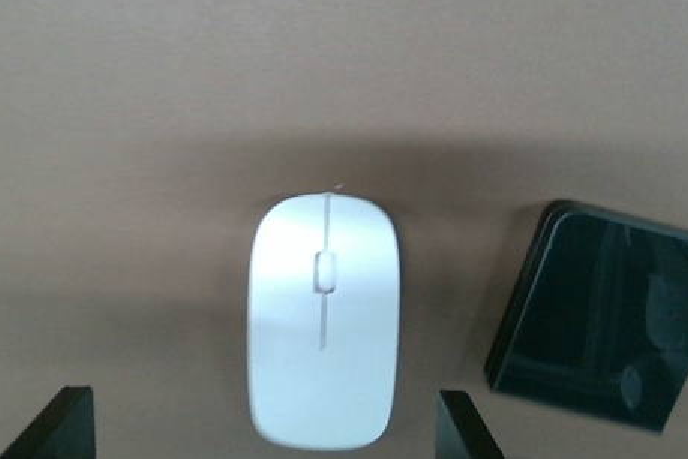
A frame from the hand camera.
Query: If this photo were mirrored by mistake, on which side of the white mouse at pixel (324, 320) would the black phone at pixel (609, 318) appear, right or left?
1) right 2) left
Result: 2
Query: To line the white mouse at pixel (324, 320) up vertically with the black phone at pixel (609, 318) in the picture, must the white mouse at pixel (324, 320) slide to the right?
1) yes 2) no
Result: 1
